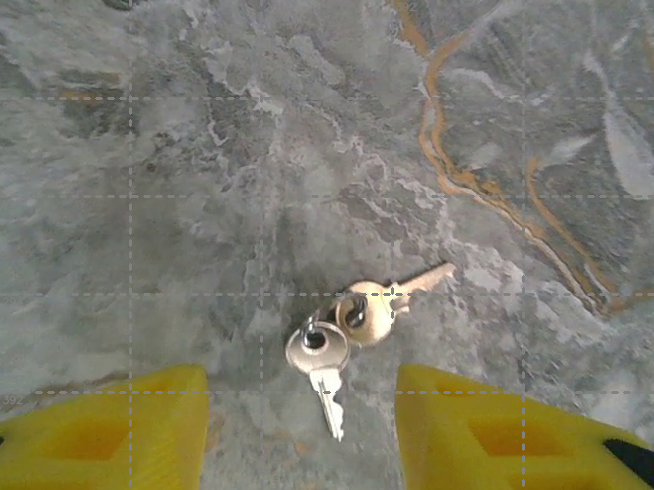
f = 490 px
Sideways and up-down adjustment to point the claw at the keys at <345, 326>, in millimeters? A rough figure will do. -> 10 mm right; 1 mm up
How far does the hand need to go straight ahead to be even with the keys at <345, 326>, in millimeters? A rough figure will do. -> 18 mm
